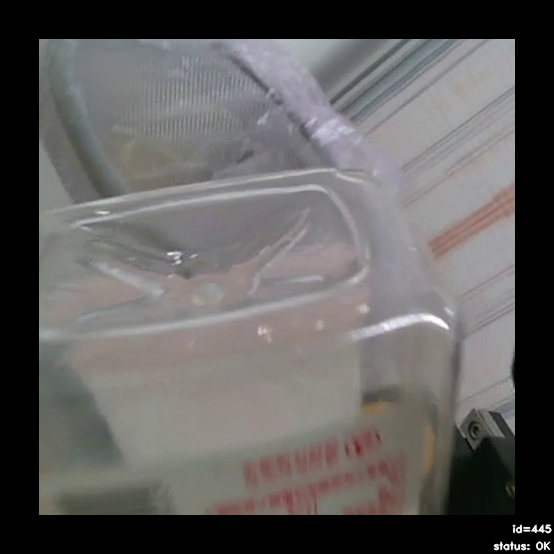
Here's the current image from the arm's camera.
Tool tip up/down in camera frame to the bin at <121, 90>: up
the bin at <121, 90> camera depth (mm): 389
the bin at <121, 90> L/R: left
